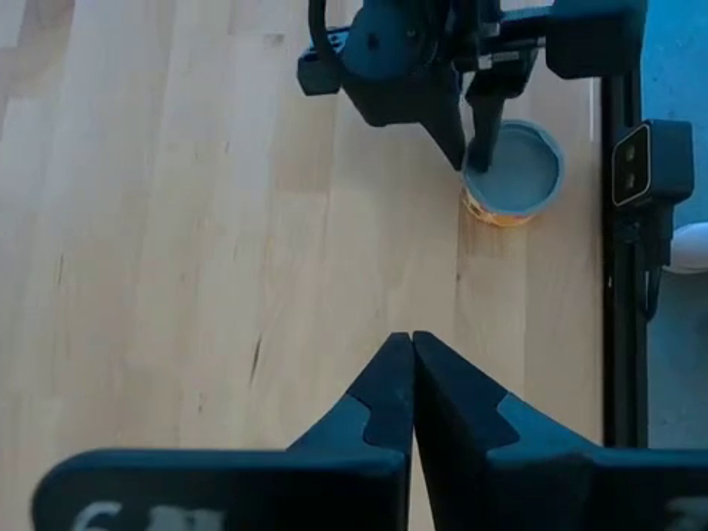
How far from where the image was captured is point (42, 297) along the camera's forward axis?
0.373 meters

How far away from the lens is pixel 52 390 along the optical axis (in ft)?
1.177

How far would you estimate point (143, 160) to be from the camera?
1.247 ft

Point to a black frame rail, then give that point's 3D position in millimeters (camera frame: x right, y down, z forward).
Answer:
(620, 221), at (177, -29, 313)

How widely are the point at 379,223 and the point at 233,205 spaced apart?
4.41 inches

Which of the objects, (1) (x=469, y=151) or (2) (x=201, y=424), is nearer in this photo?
(1) (x=469, y=151)

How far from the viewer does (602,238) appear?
0.325m

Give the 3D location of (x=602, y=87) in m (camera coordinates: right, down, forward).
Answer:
(0.181, -0.129, 0.344)

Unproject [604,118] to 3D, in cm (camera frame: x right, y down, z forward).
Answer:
(17.9, -10.5, 33.9)

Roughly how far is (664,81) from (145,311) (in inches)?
43.43

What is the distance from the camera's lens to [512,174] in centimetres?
30.9

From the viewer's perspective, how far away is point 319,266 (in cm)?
34.7

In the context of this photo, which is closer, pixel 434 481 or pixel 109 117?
pixel 434 481

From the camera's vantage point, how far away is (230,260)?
1.170ft

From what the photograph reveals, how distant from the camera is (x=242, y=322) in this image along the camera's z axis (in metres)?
0.348

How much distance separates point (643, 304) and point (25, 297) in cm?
45.4

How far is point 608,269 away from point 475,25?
0.188m

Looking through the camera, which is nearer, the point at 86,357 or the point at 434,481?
the point at 434,481
